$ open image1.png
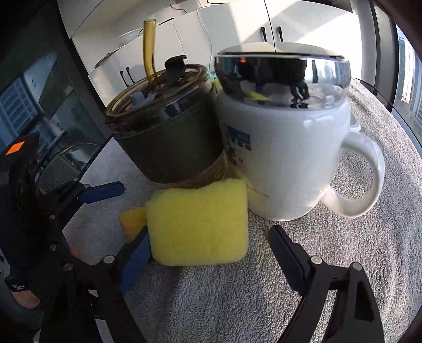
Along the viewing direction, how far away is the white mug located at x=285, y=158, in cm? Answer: 7.1
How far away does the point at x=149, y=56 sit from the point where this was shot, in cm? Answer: 7.9
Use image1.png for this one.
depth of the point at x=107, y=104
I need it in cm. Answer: 90.2
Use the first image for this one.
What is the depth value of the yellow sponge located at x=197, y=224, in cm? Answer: 9.3
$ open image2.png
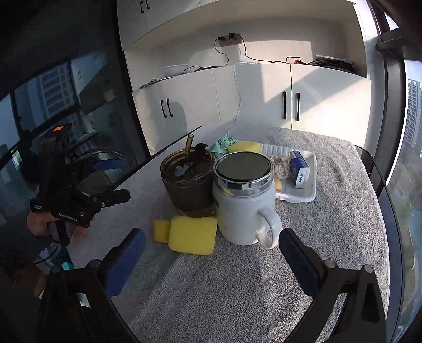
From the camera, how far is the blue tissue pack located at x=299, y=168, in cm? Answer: 28.3
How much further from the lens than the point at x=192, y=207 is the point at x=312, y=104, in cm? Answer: 29.0
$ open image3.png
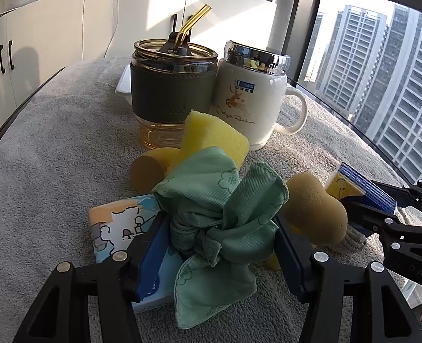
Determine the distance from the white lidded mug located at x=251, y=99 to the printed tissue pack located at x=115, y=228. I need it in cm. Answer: 17.1
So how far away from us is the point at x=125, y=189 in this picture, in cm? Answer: 17.5
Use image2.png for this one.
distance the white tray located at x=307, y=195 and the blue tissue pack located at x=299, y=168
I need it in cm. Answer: 5.4
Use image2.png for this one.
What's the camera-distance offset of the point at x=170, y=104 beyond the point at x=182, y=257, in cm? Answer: 70.9
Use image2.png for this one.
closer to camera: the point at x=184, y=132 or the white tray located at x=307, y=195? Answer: white tray located at x=307, y=195
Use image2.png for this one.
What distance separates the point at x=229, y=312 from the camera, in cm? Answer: 15.6
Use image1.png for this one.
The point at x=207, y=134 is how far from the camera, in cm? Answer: 10.6
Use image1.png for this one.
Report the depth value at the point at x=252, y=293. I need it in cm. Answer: 9.6
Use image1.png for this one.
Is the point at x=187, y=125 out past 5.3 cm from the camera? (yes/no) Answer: Yes
